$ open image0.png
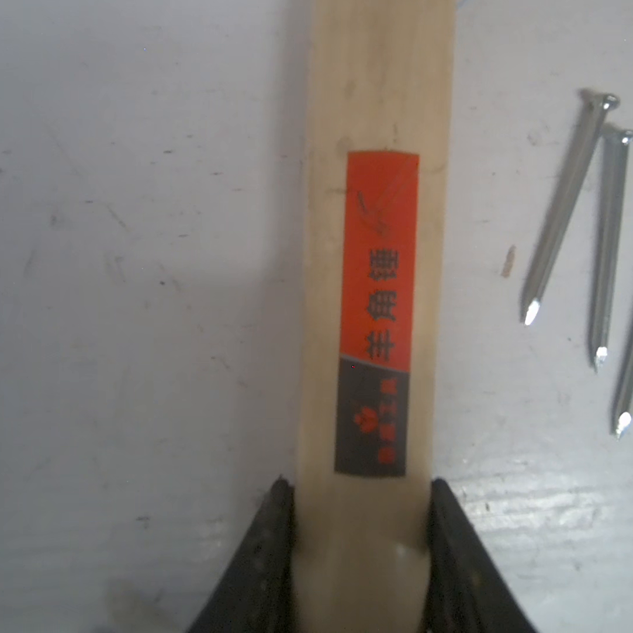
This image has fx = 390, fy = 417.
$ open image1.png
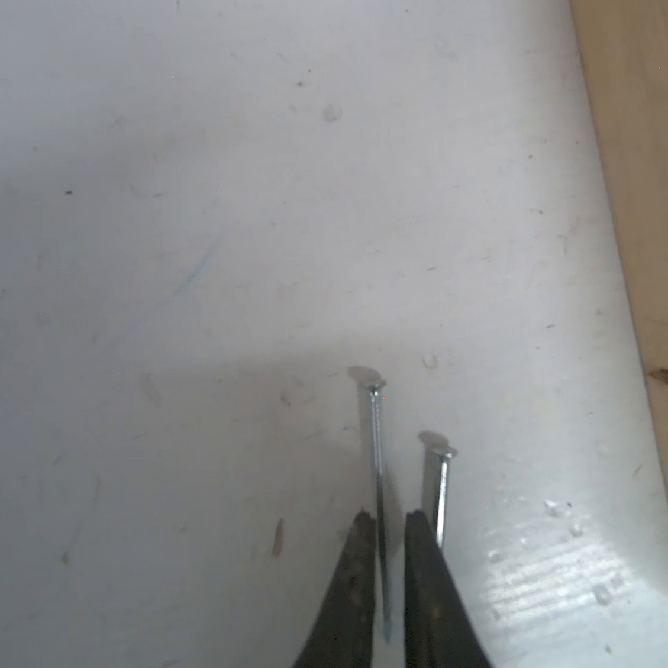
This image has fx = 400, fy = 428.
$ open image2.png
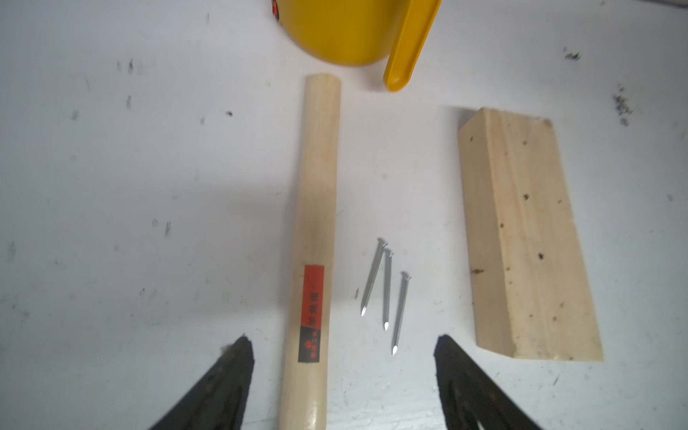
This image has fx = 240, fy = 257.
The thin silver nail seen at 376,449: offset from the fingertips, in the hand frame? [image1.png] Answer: Left 0.3 centimetres, up 0.9 centimetres, forward 1.5 centimetres
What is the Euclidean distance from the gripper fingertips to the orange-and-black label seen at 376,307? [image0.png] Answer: Approx. 4.6 centimetres
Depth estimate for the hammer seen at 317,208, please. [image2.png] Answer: Approx. 19.7 centimetres
